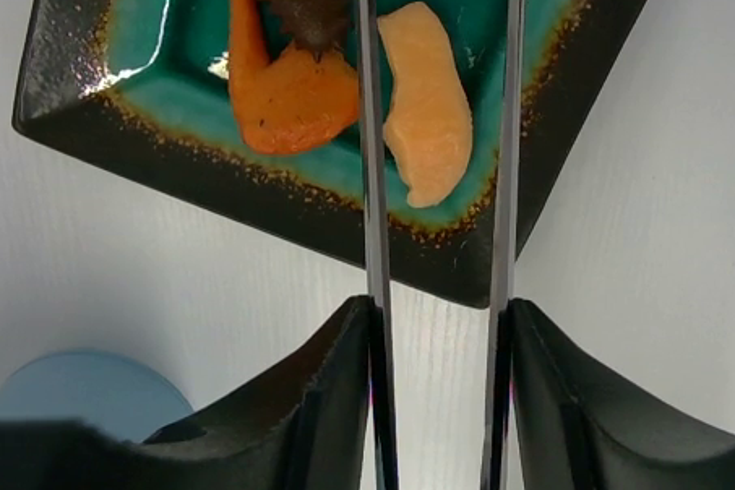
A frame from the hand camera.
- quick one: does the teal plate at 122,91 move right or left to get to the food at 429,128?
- right
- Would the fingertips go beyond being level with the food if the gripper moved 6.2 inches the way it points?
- yes
